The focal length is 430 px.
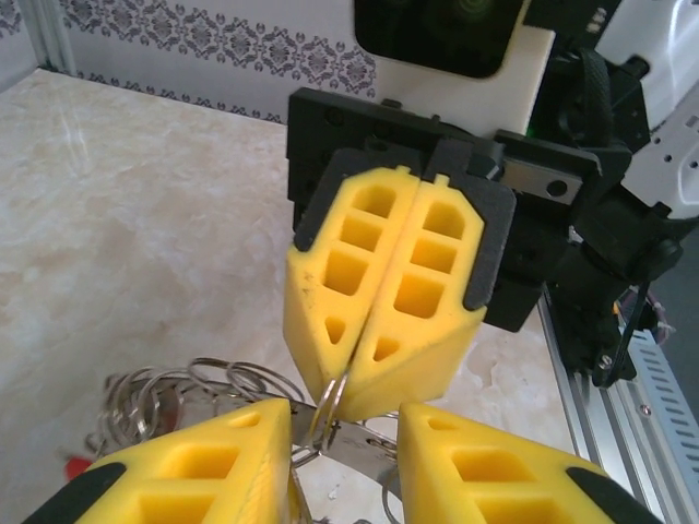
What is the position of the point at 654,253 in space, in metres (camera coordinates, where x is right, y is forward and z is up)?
(0.267, 0.363, 0.010)

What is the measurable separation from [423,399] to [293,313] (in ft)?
0.13

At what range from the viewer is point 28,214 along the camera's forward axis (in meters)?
0.43

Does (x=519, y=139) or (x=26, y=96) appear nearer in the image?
(x=519, y=139)

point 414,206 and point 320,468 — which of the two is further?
point 320,468

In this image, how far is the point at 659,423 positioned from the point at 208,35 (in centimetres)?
73.5

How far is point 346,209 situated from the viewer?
11.3 cm

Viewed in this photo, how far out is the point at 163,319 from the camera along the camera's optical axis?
37.0 centimetres

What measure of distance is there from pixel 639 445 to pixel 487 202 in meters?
0.37

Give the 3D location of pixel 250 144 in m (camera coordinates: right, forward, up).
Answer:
(-0.125, 0.585, 0.165)

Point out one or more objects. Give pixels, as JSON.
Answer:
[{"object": "keyring", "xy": [333, 400]}]

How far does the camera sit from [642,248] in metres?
0.37

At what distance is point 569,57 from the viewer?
189mm

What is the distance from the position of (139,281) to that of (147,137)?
252 millimetres

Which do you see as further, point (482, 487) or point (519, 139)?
point (519, 139)

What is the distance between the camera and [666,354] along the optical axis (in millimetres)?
448

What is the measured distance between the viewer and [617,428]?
373 millimetres

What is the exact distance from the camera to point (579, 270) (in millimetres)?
435
